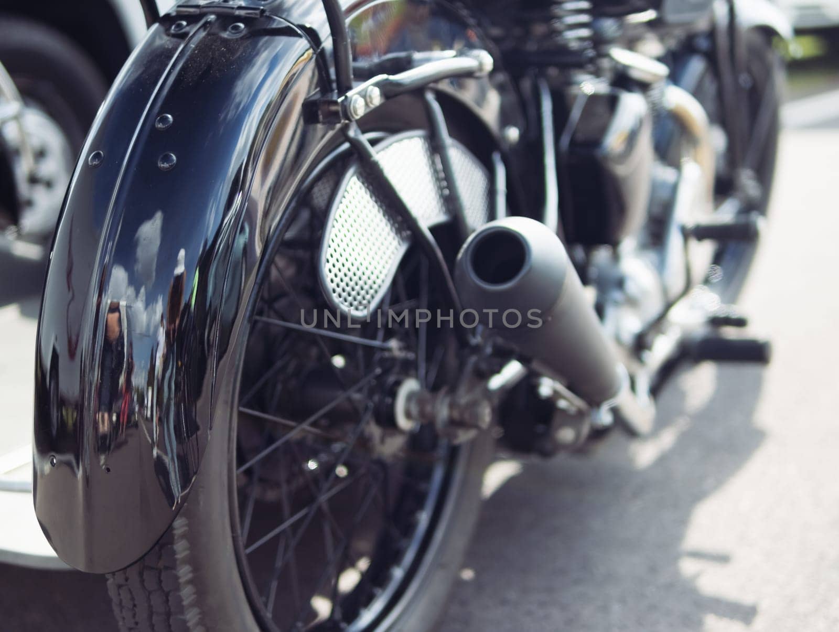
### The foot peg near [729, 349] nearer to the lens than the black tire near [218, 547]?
No.

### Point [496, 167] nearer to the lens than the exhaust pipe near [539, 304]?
No.

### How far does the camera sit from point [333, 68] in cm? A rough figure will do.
118 cm.

